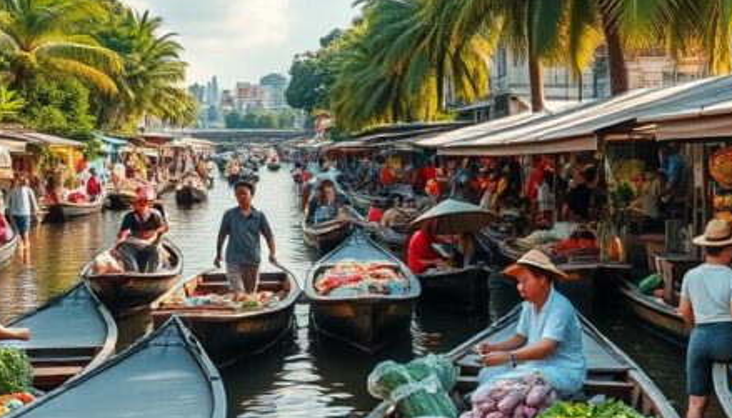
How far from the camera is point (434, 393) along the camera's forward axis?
697 cm

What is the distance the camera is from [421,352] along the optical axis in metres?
13.9

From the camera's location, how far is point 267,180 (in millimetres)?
77706

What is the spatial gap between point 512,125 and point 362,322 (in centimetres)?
935

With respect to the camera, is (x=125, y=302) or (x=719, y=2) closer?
(x=719, y=2)

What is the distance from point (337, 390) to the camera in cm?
1199

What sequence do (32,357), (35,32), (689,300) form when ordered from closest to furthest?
(689,300)
(32,357)
(35,32)

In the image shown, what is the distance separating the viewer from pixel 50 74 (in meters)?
35.2

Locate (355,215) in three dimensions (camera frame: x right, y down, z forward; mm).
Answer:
(-226, 180, 28346)

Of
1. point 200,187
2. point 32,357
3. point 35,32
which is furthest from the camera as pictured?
point 200,187

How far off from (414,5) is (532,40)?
1984 centimetres

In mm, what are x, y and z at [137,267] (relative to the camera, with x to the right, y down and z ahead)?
(-3408, 884, 16495)

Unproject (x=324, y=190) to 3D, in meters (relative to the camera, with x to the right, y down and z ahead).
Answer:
(-1.00, -0.45, 26.91)

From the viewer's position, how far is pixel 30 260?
81.2ft

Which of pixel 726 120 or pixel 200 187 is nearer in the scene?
pixel 726 120

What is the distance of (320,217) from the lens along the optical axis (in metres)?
26.7

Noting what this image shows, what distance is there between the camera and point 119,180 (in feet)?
151

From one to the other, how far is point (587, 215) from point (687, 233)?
15.9 feet

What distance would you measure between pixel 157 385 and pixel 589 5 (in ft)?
44.6

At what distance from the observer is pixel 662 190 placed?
57.3 ft

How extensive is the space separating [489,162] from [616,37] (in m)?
10.2

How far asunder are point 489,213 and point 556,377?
9450mm

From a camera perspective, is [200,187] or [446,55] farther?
[200,187]
